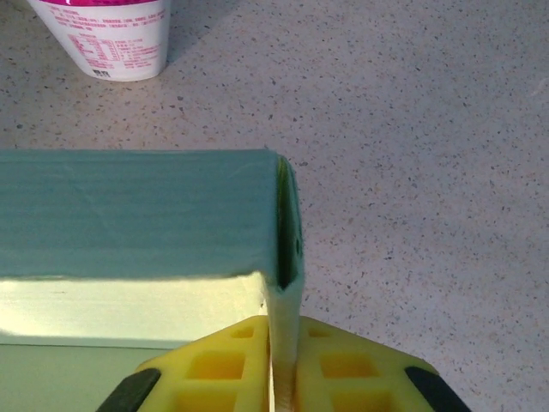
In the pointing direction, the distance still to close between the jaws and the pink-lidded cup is 0.154 m.
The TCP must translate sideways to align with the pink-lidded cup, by 0.098 m to the left.
